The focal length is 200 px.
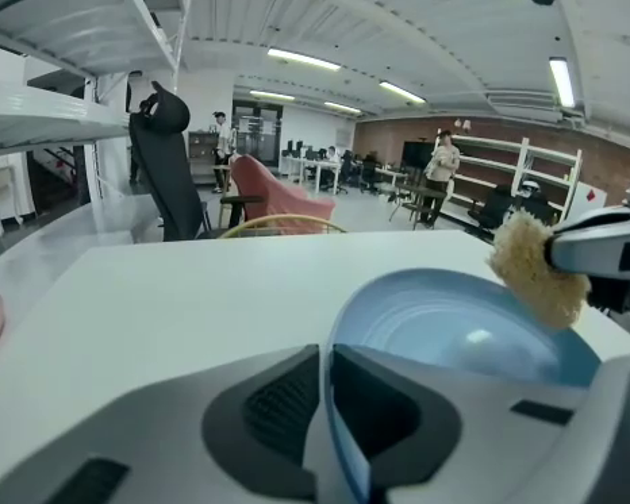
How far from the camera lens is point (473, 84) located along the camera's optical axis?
2.41 meters

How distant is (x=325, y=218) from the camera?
149.0 cm

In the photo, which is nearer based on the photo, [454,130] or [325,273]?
[325,273]

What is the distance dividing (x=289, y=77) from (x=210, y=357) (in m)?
5.76

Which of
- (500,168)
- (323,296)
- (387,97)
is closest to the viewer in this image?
(323,296)

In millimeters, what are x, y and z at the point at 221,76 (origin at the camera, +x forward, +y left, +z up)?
(3357, 2068, 3737)

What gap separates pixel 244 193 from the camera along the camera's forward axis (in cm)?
131.5

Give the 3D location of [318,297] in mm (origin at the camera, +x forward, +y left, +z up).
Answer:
(211, -3, -48)

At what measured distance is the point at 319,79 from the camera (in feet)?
12.94

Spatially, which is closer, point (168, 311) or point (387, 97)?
point (168, 311)

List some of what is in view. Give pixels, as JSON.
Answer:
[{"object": "plate", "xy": [465, 334]}, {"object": "tan sponge", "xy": [531, 266]}]

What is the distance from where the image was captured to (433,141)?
419.5 cm

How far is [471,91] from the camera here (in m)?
2.68

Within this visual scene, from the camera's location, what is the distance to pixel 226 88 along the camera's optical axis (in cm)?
355.6

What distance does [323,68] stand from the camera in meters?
3.37

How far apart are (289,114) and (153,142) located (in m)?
5.36

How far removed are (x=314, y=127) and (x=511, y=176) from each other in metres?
4.83

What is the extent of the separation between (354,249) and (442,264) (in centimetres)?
15.2
